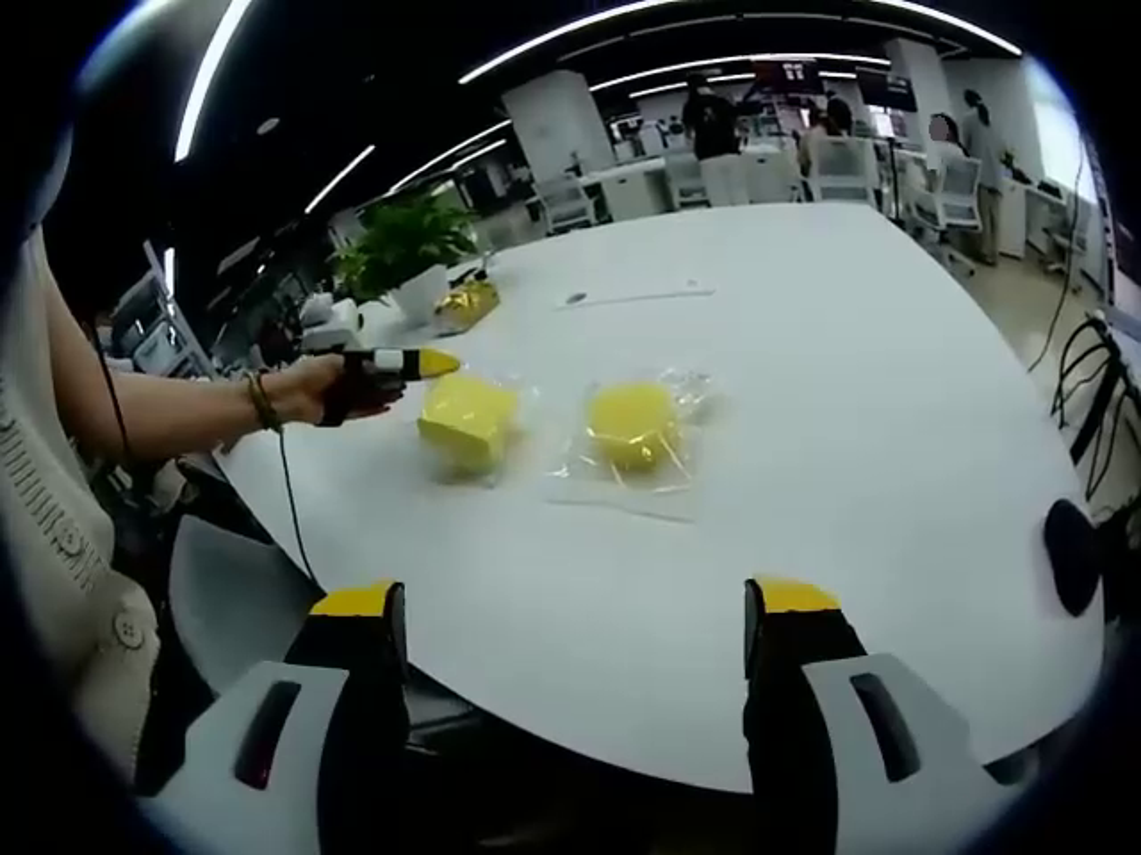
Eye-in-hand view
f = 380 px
Does the yellow silicone block at 632,414 stretch wider than 5cm? Format: JSON
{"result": true}

How far from the camera would you say the potted plant is? (in cm) Format: JSON
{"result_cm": 75.8}

How far from the camera would you say the yellow silicone block at 632,414 is? (in cm) Format: JSON
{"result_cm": 31.8}

